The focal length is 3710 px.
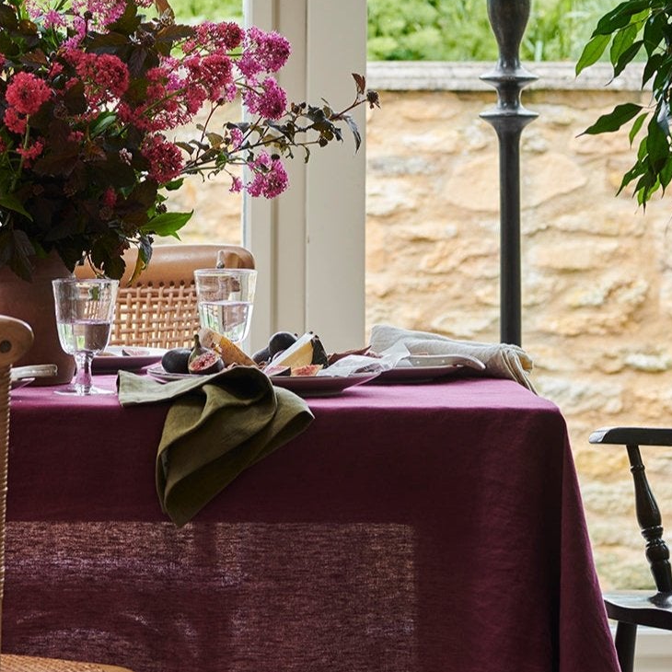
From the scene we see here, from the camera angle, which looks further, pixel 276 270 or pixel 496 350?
pixel 276 270

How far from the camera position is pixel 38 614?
4.36m

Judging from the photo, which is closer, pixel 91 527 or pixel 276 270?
pixel 91 527

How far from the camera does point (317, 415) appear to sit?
4229 mm

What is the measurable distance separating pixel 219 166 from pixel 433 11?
219 centimetres

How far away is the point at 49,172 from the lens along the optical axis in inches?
180

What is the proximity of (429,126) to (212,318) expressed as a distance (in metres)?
2.38

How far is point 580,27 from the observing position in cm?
701

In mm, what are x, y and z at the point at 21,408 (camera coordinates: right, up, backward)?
(-359, -82, -4240)

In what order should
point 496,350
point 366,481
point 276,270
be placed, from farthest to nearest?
point 276,270 → point 496,350 → point 366,481

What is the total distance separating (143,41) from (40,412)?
657 millimetres

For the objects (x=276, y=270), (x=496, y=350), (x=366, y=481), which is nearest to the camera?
(x=366, y=481)

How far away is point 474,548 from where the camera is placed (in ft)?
13.8

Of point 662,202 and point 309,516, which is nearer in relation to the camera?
point 309,516

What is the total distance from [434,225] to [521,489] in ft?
9.62

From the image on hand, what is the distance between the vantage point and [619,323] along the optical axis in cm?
702

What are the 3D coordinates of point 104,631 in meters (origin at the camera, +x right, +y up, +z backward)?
(-0.27, -0.34, -4.34)

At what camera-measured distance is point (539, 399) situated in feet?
14.2

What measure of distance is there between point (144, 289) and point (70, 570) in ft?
5.80

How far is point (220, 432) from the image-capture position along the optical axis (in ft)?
13.6

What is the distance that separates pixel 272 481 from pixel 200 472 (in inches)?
4.3

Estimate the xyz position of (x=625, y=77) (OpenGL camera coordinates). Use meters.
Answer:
(0.55, 0.49, -7.08)

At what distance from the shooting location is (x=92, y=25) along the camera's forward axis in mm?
4731
